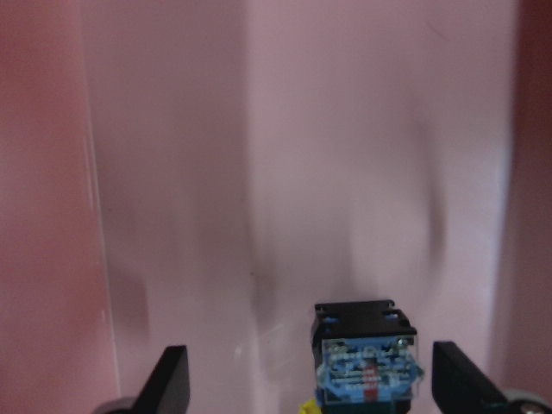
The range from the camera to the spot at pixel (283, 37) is 14 cm.
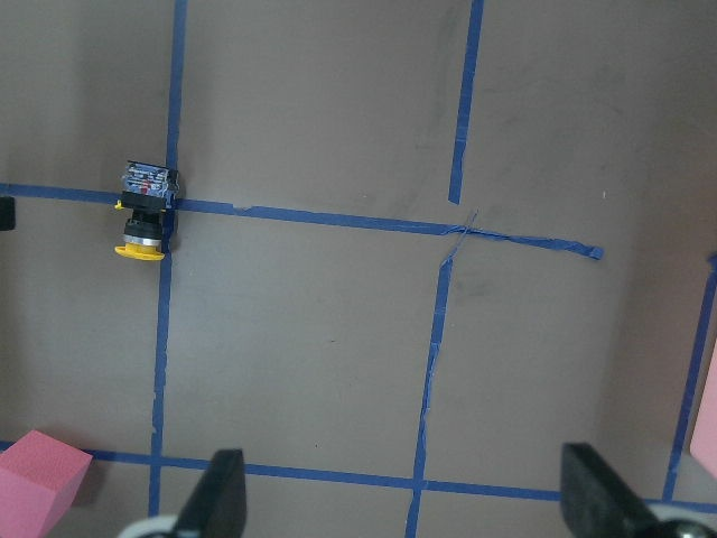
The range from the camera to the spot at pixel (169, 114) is 43 cm.
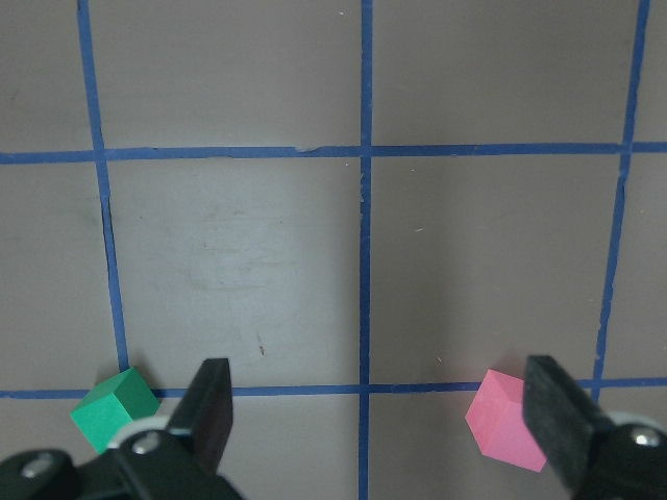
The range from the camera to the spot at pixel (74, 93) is 42 cm.
